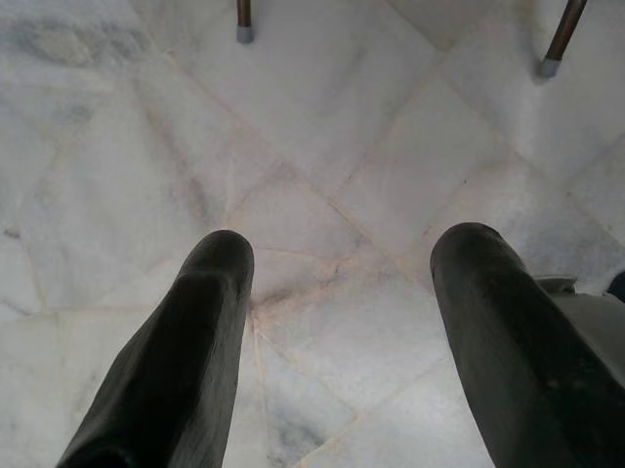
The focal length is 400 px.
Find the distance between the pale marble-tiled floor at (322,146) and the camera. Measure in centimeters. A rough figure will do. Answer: 60
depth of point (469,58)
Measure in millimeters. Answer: 572
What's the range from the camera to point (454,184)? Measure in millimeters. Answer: 575
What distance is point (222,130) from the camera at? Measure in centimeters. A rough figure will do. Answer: 62
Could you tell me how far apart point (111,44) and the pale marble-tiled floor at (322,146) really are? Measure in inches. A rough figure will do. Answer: 15
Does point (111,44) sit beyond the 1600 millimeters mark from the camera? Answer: no
